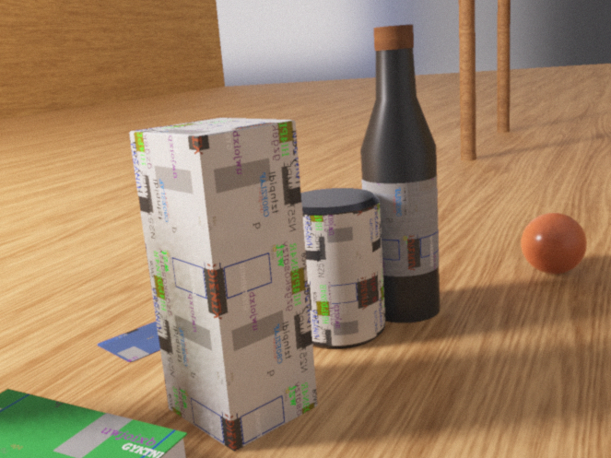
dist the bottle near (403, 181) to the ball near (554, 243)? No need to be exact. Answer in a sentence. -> In the real scene, the bottle near (403, 181) and the ball near (554, 243) are separated by 176 millimetres, point to point.
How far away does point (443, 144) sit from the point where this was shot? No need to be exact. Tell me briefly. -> The z-distance from the camera to point (443, 144) is 1447 millimetres.
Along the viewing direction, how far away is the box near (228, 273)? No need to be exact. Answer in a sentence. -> Judging by eye, the box near (228, 273) is 353 millimetres from the camera.
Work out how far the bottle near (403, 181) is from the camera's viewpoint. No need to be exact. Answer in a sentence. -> In this image, the depth of the bottle near (403, 181) is roughly 501 millimetres.
